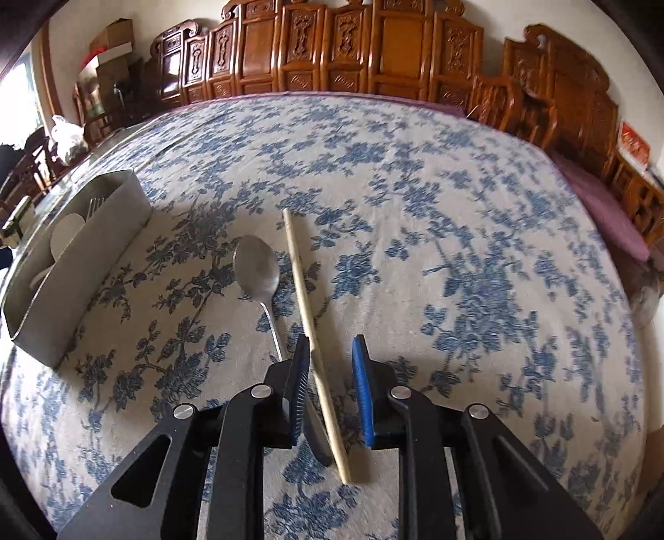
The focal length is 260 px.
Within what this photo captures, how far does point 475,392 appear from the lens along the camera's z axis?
114 mm

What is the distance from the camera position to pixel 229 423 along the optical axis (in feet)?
0.203

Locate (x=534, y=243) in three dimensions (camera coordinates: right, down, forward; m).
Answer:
(0.192, -0.035, 0.182)

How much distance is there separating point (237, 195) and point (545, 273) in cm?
28.8

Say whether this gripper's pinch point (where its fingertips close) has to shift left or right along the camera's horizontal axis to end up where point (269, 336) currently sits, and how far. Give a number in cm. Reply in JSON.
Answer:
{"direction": "left", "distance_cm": 3.5}

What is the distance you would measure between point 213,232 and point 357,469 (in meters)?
0.193

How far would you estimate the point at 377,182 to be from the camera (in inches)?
8.98

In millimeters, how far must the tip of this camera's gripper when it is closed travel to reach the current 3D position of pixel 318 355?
8

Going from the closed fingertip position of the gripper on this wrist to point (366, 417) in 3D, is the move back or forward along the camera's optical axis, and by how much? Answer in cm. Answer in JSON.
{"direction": "back", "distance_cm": 5.7}

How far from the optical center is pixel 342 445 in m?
0.101

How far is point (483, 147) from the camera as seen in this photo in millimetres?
311

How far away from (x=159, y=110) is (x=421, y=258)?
6.495ft

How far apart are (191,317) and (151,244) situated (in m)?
0.101

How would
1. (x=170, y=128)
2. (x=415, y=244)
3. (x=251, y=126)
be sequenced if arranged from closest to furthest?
(x=415, y=244)
(x=251, y=126)
(x=170, y=128)

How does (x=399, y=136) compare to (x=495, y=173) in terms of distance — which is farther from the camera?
(x=399, y=136)

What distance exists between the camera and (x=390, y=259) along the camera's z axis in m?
0.170

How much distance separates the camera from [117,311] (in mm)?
147

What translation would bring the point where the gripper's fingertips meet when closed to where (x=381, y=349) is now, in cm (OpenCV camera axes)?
(2.6, 0.0, 0.4)

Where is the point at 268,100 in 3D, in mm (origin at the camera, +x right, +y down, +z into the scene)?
(-141, -408, 464)

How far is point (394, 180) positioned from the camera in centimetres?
23.2

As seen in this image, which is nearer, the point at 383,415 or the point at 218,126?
the point at 383,415

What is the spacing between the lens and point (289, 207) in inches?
8.16

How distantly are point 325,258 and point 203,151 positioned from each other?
280mm

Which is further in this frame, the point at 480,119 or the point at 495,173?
the point at 480,119

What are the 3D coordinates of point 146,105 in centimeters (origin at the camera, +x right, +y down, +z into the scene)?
(-132.3, -125.4, 114.0)

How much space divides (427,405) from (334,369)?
64 millimetres

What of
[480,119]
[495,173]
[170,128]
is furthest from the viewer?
[480,119]
